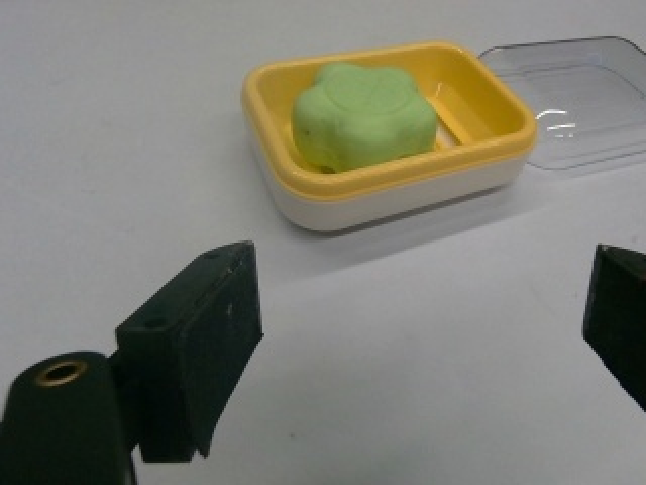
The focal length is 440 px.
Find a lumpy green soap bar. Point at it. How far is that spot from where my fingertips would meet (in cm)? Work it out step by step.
Where the fingertips would meet: at (417, 266), depth ≈ 11.2 cm
Lumpy green soap bar: at (362, 114), depth ≈ 18.2 cm
Forward = object depth − fingertip depth = 18.2 − 11.2 = 7.0 cm
Right of the fingertips ≈ -1.7 cm
Down from the fingertips ≈ -6.0 cm
Distance = √(forward² + right² + down²) = √(7.0² + (-1.7)² + (-6.0)²) = 9.4 cm
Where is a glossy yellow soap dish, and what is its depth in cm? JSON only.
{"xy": [473, 162], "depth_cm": 19.6}
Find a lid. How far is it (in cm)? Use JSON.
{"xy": [612, 106], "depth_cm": 29.6}
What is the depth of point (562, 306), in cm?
19.1
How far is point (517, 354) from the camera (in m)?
0.174
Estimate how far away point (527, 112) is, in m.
0.215
